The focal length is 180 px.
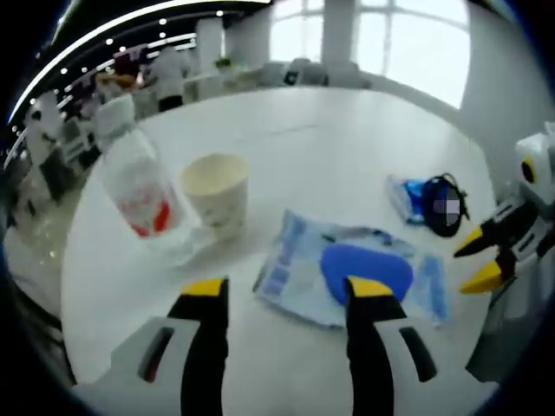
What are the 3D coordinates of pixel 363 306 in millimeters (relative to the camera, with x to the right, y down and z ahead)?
(41, 52, 78)

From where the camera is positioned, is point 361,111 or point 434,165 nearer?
point 434,165

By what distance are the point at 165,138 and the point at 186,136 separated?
0.262ft

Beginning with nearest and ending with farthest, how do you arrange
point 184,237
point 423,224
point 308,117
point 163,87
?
point 184,237 → point 423,224 → point 308,117 → point 163,87

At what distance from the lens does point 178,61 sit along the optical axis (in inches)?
58.14

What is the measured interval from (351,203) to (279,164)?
14.3 cm

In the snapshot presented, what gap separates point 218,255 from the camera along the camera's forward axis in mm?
188

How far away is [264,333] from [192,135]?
18.56 inches

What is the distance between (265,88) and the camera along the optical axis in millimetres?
2087

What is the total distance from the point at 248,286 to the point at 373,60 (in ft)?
9.52

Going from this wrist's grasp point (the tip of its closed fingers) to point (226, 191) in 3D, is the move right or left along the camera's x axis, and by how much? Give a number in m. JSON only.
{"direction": "left", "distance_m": 0.047}

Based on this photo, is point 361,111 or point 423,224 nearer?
point 423,224

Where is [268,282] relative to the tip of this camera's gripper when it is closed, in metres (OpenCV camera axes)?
(-0.012, 0.019, 0.030)

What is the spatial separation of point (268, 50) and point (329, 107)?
4.18 meters

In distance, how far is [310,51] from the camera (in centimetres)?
247.5

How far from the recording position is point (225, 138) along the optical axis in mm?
401

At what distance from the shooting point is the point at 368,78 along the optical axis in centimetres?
196.5

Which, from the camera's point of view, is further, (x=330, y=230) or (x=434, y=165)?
(x=434, y=165)

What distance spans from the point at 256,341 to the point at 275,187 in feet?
0.68

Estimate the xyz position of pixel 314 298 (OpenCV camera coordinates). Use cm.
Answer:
(2.8, 8.9, 15.7)

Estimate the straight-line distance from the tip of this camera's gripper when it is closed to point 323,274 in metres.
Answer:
0.06

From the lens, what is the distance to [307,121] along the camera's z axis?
0.50 metres

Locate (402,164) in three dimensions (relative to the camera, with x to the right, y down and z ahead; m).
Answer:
(0.273, -0.092, 0.357)

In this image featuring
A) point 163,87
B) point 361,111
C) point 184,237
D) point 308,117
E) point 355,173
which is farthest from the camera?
point 163,87

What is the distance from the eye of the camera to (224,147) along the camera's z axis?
1.200ft

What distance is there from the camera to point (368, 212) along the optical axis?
243mm

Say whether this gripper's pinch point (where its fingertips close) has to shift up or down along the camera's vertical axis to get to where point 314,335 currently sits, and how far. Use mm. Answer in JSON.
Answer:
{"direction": "down", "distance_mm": 66}
